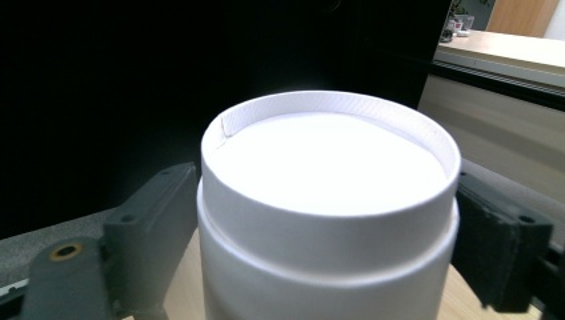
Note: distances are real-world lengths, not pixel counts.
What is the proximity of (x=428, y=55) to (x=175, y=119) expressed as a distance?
0.967m

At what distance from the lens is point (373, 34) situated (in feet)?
3.958

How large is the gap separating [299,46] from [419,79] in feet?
1.633

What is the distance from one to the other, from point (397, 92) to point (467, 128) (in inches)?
18.07

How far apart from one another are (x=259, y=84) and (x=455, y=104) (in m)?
0.958

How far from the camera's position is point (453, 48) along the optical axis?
4.278 ft

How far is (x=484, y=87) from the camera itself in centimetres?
91.9

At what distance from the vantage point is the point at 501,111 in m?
1.233

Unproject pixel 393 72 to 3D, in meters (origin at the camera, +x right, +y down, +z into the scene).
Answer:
(0.457, -0.355, 1.181)

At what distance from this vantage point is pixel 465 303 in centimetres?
38.4

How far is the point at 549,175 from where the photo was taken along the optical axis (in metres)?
1.146

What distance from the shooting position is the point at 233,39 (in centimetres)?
104.4

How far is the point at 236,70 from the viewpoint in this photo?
1.094m

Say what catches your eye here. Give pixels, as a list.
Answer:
- uppermost cup (329, 214)

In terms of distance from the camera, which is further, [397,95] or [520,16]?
[520,16]

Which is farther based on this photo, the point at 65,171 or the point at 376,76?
the point at 376,76

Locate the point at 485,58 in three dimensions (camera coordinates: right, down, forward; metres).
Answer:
(0.848, -0.423, 1.196)

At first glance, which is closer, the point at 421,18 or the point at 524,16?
the point at 421,18
